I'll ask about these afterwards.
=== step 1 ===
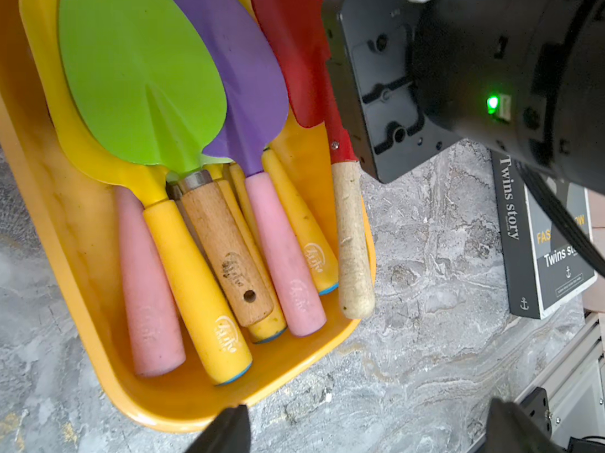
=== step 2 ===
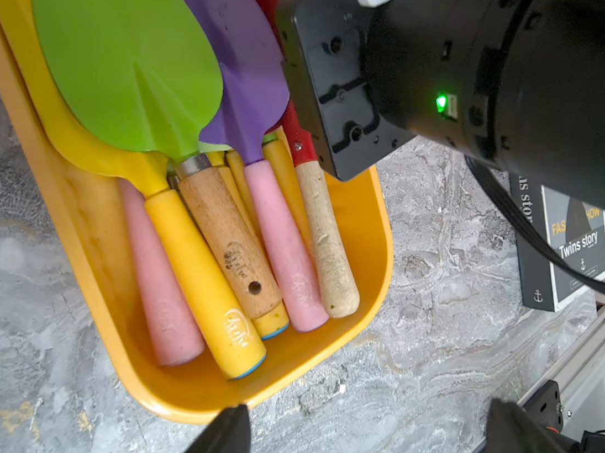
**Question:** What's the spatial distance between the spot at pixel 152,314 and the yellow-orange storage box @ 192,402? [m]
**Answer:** 0.046 m.

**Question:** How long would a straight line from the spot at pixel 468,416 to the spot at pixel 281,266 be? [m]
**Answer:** 0.301 m.

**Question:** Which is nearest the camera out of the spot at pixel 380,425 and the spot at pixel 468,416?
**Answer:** The spot at pixel 380,425.

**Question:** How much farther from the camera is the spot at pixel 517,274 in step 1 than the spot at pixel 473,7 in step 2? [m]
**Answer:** 0.327 m.

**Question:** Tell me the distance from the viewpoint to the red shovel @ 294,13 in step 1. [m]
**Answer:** 0.194 m.

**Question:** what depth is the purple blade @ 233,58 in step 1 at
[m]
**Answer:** 0.208 m.

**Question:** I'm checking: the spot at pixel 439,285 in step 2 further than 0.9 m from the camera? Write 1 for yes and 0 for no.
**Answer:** 0

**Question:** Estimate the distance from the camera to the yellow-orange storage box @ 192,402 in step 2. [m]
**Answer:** 0.195 m.

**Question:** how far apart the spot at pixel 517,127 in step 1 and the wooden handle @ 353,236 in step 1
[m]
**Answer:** 0.119 m.

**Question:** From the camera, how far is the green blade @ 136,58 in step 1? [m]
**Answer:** 0.188 m.

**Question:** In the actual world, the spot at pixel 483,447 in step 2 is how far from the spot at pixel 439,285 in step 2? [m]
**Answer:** 0.187 m.

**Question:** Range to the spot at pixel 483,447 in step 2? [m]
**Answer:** 0.392 m.

